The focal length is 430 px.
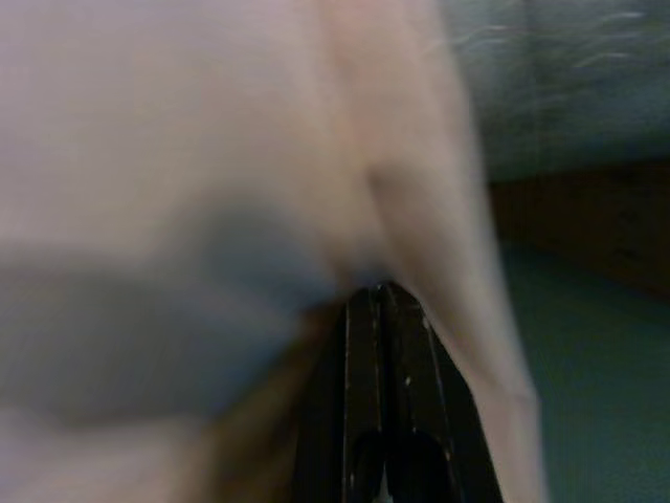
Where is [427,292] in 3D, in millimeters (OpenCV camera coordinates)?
(20, 9, 96)

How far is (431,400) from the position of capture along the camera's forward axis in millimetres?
67

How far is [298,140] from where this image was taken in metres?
0.084

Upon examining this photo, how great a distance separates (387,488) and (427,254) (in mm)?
47

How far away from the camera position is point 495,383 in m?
0.100

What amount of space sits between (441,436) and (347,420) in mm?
14

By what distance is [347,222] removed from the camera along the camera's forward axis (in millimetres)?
91

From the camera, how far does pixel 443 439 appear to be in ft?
0.206

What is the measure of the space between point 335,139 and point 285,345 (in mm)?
44

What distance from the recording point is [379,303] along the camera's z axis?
0.087 metres

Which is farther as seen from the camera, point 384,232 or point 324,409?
point 384,232

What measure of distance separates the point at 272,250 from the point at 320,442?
0.123ft

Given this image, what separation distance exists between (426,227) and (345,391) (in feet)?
0.133

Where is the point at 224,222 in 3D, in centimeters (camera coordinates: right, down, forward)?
(-2.1, -0.5, 8.0)

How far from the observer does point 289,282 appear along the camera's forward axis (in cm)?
8.8

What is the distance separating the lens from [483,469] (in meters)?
0.061

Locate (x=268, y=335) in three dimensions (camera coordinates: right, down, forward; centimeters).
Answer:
(-1.4, 1.8, 8.8)

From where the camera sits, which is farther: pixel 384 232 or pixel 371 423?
pixel 384 232

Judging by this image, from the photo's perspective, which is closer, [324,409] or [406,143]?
[324,409]

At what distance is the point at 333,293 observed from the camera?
0.302 ft
